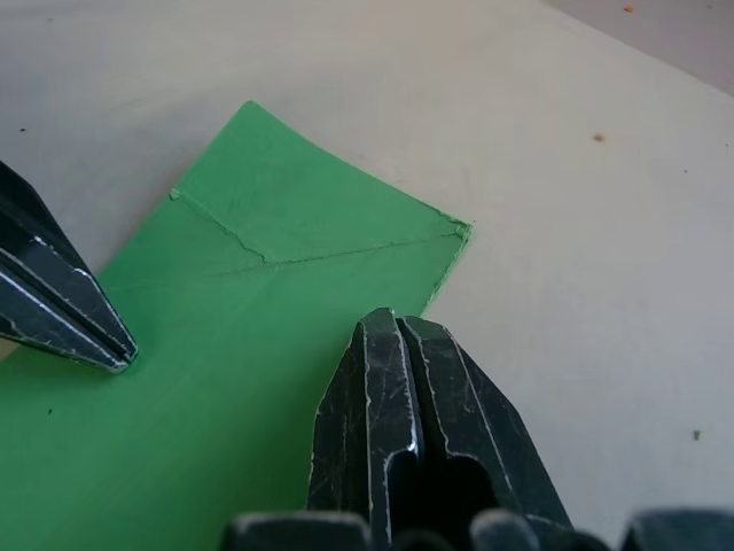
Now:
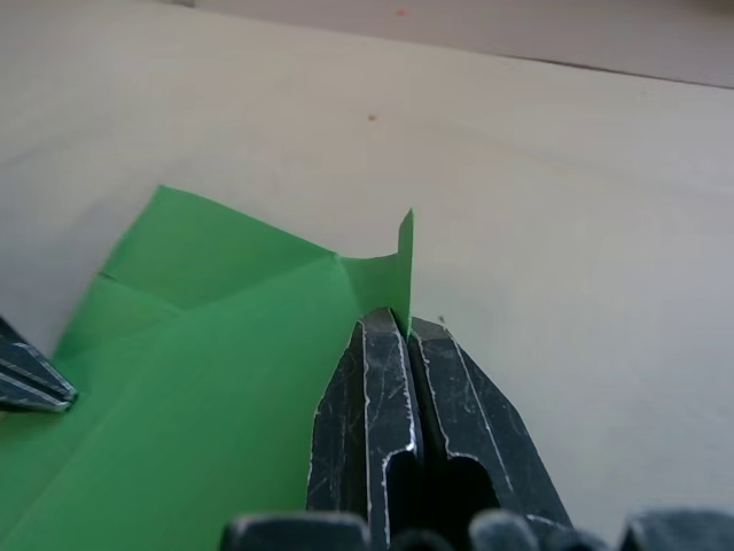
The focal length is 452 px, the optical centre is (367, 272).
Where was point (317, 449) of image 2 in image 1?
on the gripper
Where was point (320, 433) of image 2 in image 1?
on the gripper
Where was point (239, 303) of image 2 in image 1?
hidden
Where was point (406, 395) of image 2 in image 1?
on the gripper
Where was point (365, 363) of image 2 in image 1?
on the gripper
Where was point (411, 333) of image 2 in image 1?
on the gripper
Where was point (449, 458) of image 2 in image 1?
on the gripper
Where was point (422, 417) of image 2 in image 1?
on the gripper
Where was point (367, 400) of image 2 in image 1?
on the gripper
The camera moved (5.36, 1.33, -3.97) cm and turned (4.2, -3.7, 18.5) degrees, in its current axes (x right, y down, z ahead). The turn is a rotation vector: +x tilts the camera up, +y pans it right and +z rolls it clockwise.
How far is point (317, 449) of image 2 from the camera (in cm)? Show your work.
Same point in image 1: it moves with the camera, so can't triangulate
Depth by eye ≈ 6.2 cm
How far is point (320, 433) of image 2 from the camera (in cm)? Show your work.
Same point in image 1: it moves with the camera, so can't triangulate
Depth by eye ≈ 6.4 cm
